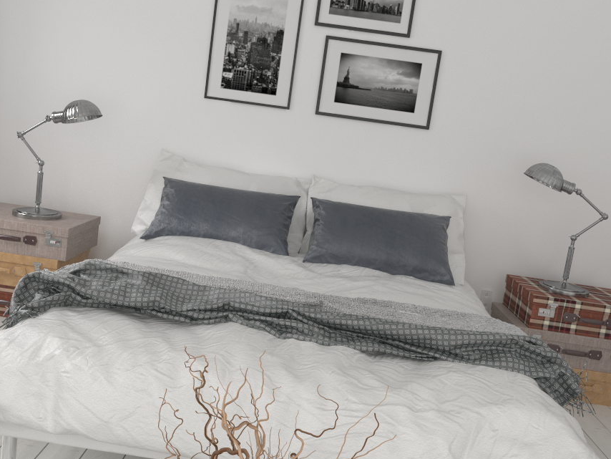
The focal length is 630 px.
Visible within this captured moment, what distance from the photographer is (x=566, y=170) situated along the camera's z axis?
4026 millimetres

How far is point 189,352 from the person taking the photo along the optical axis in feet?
6.55

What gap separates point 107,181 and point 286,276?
63.1 inches

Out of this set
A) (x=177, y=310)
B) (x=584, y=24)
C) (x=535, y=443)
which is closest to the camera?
(x=535, y=443)

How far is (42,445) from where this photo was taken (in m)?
2.30

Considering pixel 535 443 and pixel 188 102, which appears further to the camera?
pixel 188 102

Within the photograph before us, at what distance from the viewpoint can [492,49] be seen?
3.92 metres

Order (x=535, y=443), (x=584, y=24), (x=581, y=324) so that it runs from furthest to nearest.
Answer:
(x=584, y=24) > (x=581, y=324) > (x=535, y=443)

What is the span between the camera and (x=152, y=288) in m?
2.32

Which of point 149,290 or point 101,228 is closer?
point 149,290

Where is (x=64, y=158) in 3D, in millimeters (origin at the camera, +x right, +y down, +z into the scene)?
(-1571, -461, 4086)

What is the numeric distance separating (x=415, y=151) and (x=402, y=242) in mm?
815

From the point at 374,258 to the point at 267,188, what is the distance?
82 centimetres

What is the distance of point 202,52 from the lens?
13.0ft

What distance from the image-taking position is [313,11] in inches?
154

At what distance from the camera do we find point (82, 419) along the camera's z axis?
1.83m

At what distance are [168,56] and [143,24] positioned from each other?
25cm

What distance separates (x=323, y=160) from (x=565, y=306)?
65.3 inches

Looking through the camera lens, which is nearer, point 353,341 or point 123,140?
point 353,341

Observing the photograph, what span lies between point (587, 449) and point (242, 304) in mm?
1193

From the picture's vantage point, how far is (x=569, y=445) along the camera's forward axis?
188 cm

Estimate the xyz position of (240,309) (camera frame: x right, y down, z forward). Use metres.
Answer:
(-0.24, 0.30, 2.35)

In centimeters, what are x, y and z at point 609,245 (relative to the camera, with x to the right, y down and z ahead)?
(194, 10, 409)
